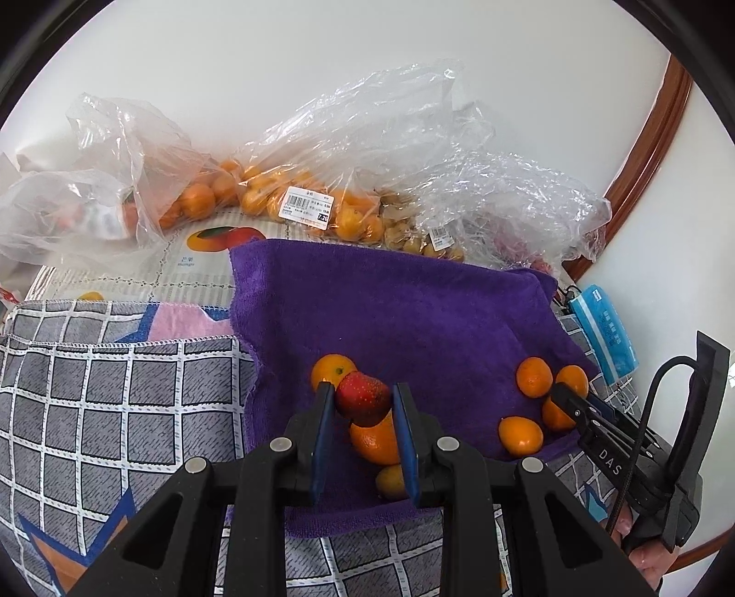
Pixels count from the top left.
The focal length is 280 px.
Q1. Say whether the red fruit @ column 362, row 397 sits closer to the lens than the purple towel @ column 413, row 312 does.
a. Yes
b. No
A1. a

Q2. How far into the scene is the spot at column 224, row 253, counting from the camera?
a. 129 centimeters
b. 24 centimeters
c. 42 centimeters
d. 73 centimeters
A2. b

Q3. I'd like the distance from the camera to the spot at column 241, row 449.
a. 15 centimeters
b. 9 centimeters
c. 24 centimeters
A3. a

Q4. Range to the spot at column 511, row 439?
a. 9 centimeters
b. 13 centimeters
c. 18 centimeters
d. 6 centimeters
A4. c

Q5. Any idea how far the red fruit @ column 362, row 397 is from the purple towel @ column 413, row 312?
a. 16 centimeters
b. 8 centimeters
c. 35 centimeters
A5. a

